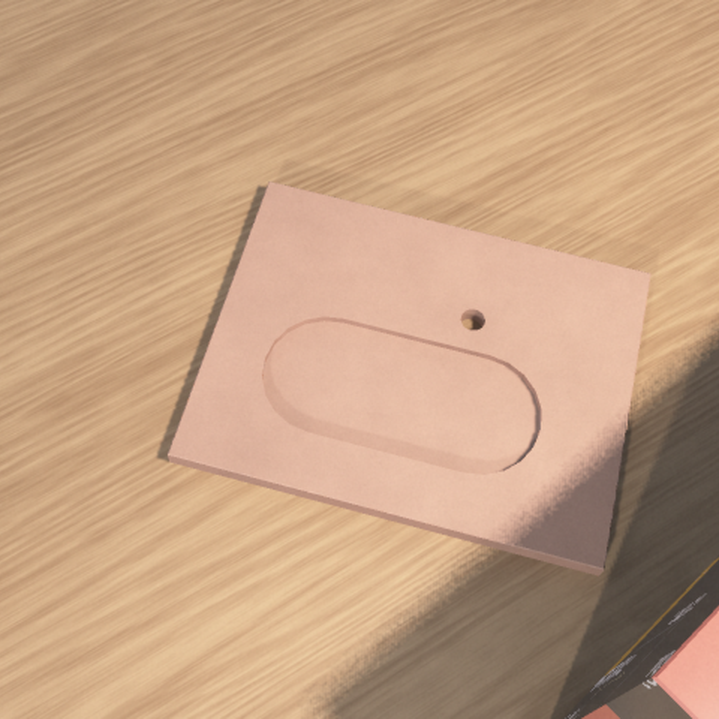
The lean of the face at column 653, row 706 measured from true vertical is 0 deg.
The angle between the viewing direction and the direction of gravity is 27 deg.
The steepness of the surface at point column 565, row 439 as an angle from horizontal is 0 deg.
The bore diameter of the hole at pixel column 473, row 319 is 1.0 cm.
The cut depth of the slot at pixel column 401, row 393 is 0.4 cm.
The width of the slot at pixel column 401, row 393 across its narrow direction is 5.4 cm.
